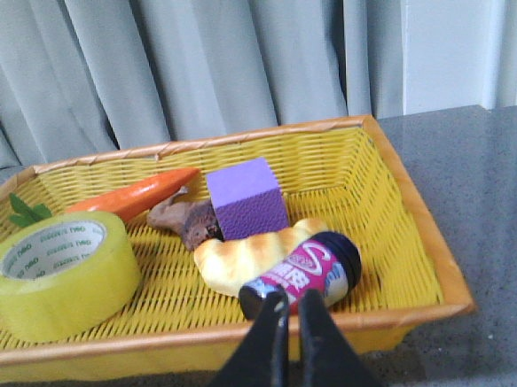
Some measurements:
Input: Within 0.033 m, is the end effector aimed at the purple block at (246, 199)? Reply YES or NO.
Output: NO
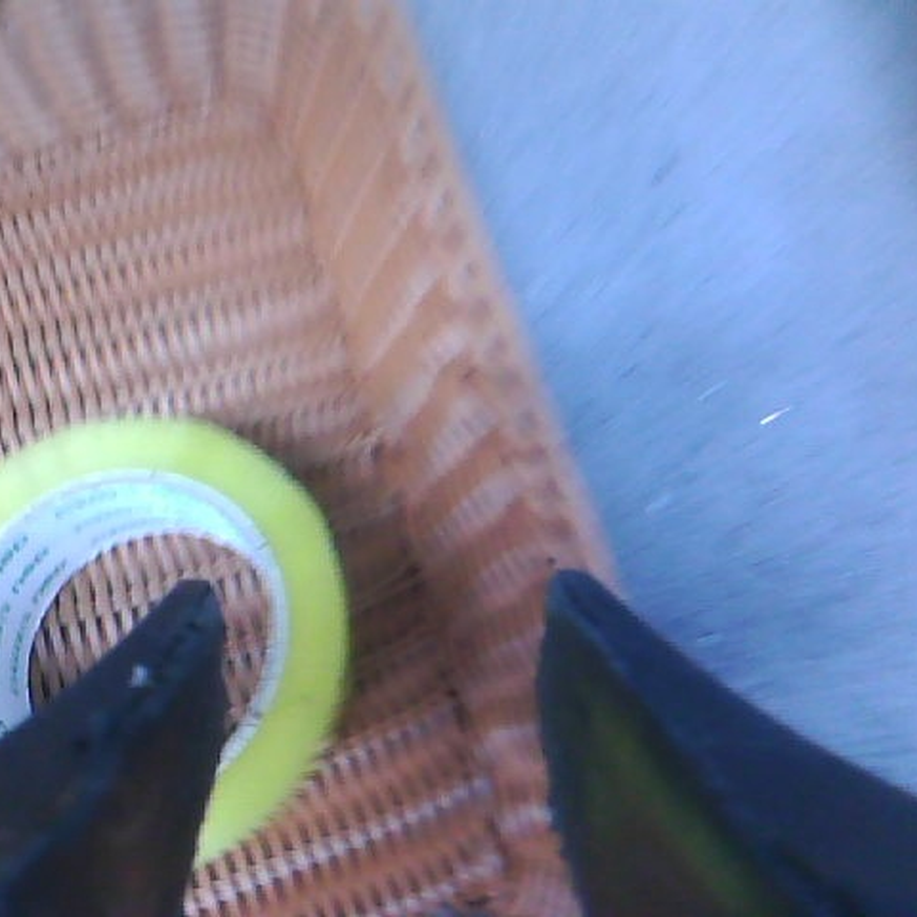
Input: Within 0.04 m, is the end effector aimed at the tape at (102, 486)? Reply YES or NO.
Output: NO
